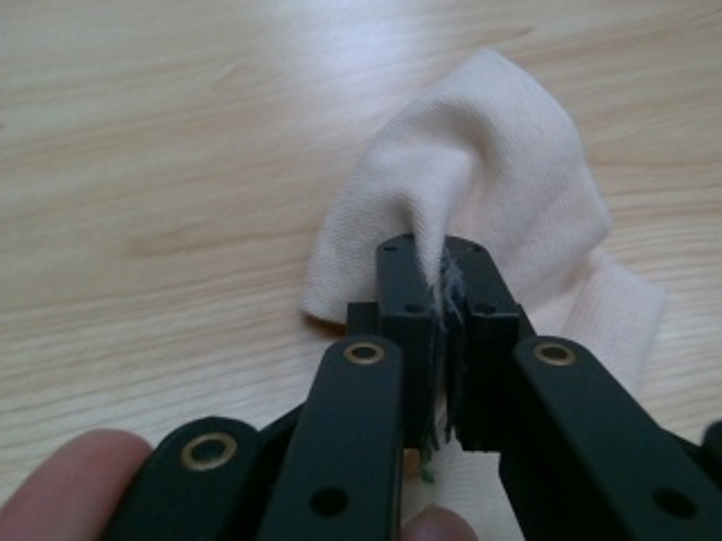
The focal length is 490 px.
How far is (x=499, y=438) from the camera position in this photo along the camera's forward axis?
0.261 ft

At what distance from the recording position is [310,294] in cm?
10.8

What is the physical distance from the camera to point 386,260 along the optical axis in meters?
0.092

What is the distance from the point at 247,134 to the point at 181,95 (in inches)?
1.07

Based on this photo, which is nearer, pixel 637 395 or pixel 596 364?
pixel 596 364

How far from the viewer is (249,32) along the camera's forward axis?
0.554 ft

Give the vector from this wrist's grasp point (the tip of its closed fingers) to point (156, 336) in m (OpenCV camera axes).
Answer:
(-0.061, 0.008, 0.001)

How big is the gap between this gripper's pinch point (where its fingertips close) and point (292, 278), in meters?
0.032

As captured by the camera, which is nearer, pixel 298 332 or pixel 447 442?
pixel 447 442

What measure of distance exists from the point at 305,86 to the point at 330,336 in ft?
0.286

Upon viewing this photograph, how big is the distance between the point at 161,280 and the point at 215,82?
71mm

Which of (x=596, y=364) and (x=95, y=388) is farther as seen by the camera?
(x=95, y=388)

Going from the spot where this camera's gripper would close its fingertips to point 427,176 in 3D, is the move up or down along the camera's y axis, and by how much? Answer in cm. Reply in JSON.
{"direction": "up", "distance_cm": 2.7}

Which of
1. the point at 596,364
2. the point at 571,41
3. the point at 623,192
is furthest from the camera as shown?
the point at 571,41

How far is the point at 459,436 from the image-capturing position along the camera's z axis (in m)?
0.081

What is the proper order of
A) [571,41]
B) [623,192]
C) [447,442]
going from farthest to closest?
[571,41]
[623,192]
[447,442]

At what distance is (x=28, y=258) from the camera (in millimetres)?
124

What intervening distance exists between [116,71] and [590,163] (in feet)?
0.492

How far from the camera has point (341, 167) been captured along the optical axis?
13.9cm

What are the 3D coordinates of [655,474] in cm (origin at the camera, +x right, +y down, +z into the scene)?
(3.1, 2.1, 4.9)

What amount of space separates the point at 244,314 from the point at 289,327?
1.2 cm

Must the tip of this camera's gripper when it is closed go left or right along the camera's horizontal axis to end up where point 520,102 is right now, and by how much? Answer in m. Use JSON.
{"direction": "right", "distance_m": 0.019}

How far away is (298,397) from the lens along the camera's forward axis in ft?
0.352

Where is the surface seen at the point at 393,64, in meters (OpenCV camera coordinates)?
(0.011, -0.068, 0.162)

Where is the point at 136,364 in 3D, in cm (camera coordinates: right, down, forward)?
(-5.0, 2.1, 11.1)

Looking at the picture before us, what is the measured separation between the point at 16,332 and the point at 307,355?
2.64 inches

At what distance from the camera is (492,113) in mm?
100
